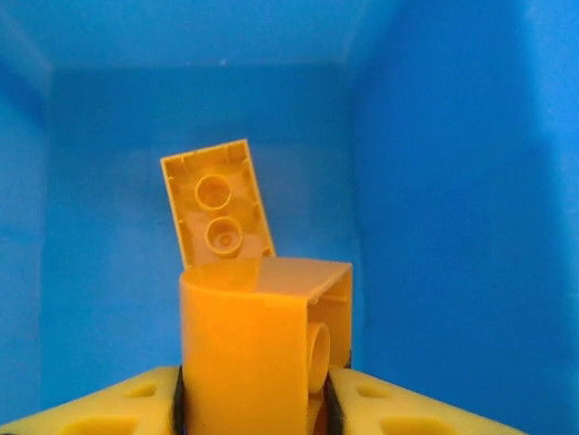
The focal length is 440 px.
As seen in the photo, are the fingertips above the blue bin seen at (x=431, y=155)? No.
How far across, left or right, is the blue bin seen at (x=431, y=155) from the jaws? Taken left-right from the claw, the blue bin seen at (x=431, y=155) is located 4.8 centimetres to the right.
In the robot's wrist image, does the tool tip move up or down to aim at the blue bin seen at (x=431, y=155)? From the wrist cam's viewpoint, getting the tool on the blue bin seen at (x=431, y=155) means going up.
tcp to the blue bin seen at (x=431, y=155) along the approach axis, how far Along the gripper's pointing direction, the blue bin seen at (x=431, y=155) lies ahead of the fingertips by 4.8 centimetres.
